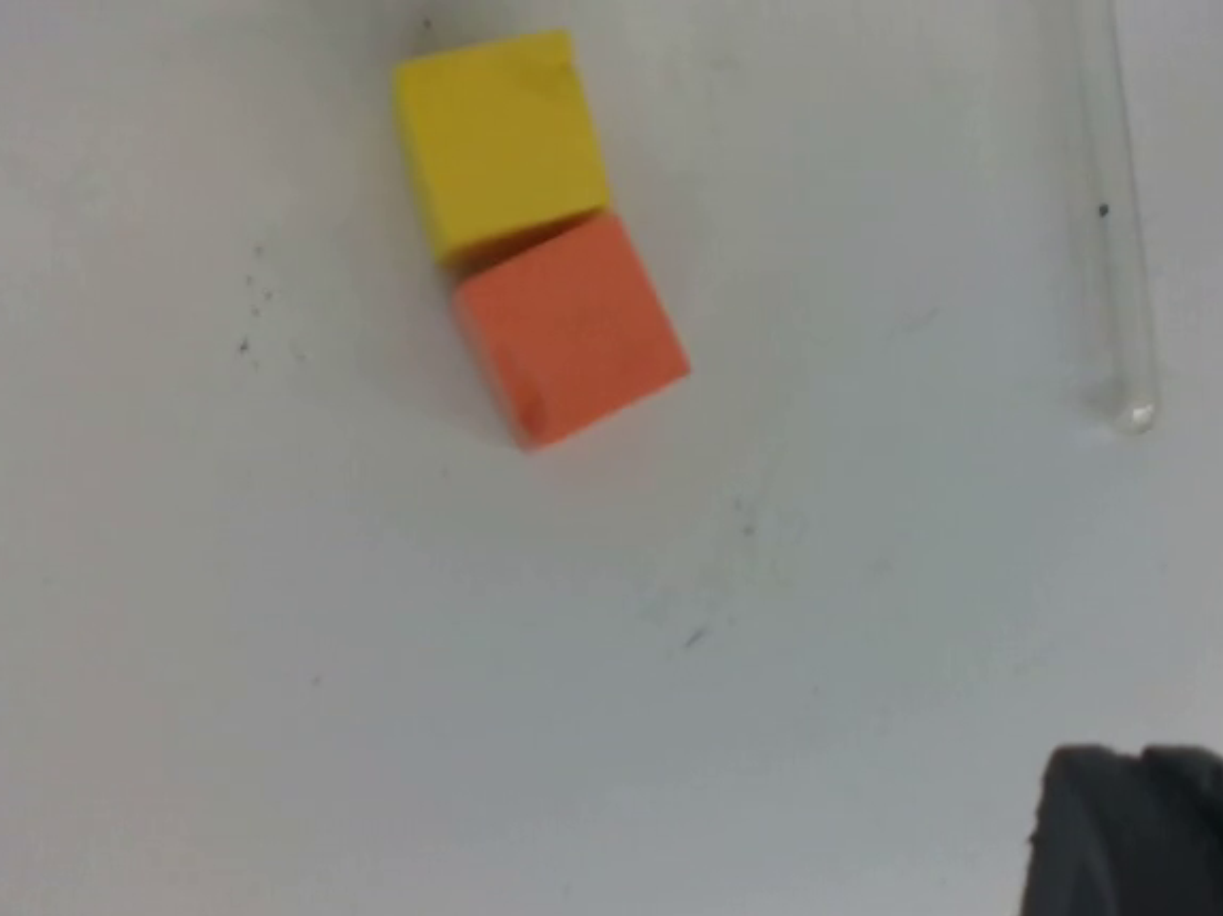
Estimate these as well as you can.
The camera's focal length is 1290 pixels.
the yellow block measured width (metres)	0.040
